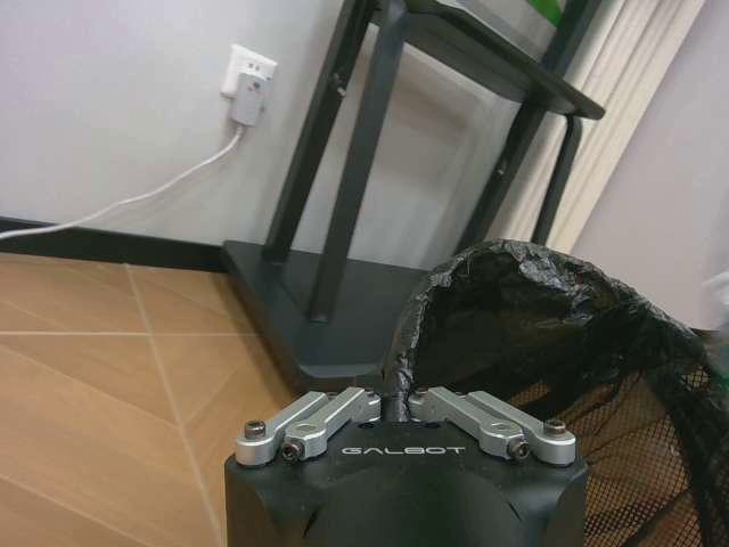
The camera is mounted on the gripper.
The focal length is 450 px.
Q1. What's the distance from my viewpoint to the spot at (156,334)?
A1. 27 inches

Q2. Depth estimate for the spot at (221,86), please.
A2. 31 inches

Q3. Give me the depth of the spot at (24,260).
A3. 28 inches

